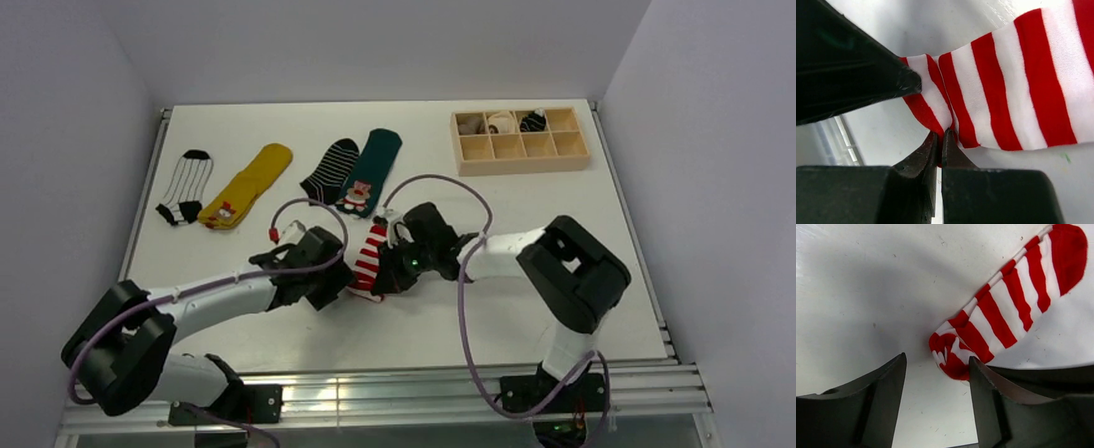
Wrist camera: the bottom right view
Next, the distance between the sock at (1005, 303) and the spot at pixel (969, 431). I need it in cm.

about 22 centimetres

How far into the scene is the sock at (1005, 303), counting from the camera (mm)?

about 173 millimetres

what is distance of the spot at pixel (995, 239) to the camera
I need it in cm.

about 15 centimetres

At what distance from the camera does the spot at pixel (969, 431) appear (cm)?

about 29 centimetres

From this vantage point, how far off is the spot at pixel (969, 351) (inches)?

about 7 inches

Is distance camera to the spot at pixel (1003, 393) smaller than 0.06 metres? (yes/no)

no

